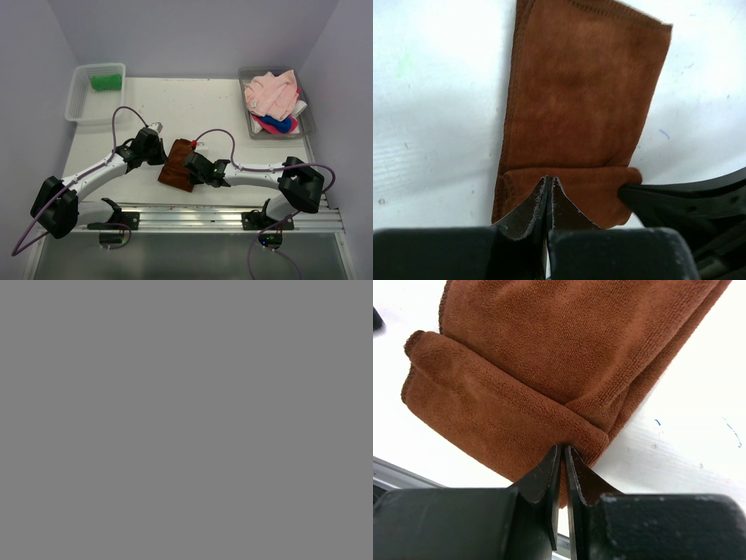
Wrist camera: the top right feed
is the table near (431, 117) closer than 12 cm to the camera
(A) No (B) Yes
A

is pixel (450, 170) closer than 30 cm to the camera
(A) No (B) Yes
B

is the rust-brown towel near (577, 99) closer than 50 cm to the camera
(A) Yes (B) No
A

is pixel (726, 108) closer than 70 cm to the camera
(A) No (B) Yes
B

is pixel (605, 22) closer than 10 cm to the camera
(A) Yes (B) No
B

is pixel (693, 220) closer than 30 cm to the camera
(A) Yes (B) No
A

